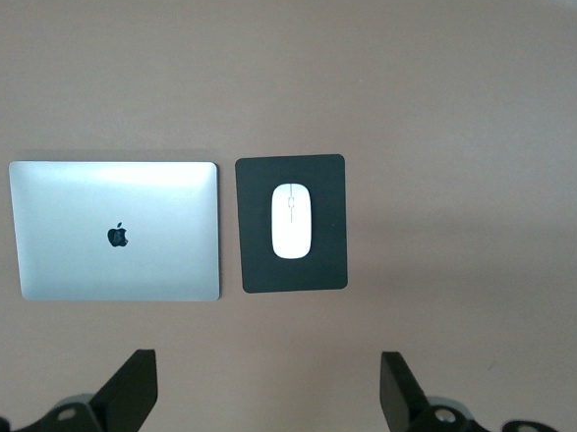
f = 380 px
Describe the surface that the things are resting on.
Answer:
A plain, beige-grey flat surface
depth from camera for the black mat located at x=292, y=273
Use centimetres. A rough figure will do.
Answer:
59
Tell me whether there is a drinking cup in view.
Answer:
No, there is no drinking cup in view.
please estimate depth for the closed laptop located at x=161, y=256
Use centimetres. A rough figure will do.
Answer:
58
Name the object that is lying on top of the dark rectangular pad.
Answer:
A white computer mouse
What is the distance between the camera and the mouse located at x=292, y=220? Use centimetres. A rough figure will do.
Answer:
56
